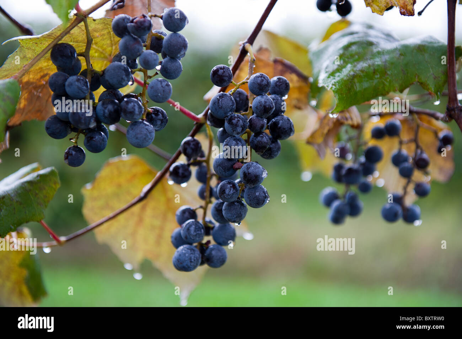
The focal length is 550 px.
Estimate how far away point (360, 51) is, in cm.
35.2
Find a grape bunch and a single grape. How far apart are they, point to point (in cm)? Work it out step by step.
Grape bunch: pixel (227, 165), depth ≈ 29.4 cm
Single grape: pixel (140, 134), depth ≈ 28.3 cm
Difference across the image ≈ 4.7 cm
Depth difference = 29.4 − 28.3 = 1.1 cm
Distance = √(difference across the image² + depth difference²) = √(4.7² + 1.1²) = 4.8 cm
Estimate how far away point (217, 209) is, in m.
0.319
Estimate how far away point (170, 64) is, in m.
0.289
